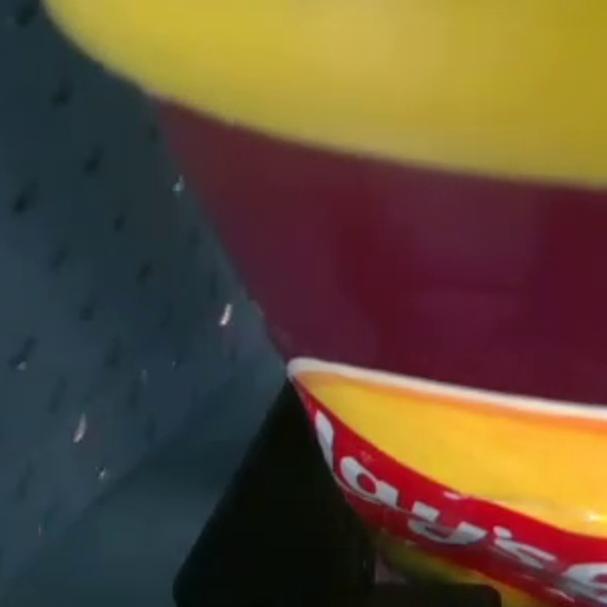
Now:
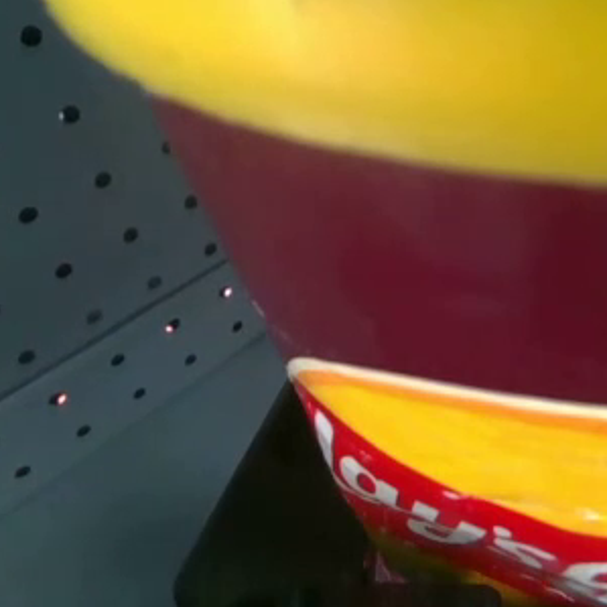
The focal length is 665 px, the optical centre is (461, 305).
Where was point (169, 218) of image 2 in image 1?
out of view
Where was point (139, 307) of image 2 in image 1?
out of view
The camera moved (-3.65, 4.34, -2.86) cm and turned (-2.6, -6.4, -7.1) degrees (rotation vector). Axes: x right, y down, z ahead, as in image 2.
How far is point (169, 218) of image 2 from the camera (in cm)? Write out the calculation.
In image 1: out of view, so can't triangulate
Depth by eye ≈ 24.6 cm
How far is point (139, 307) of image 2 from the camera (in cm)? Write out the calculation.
In image 1: out of view, so can't triangulate
Depth by eye ≈ 25.7 cm
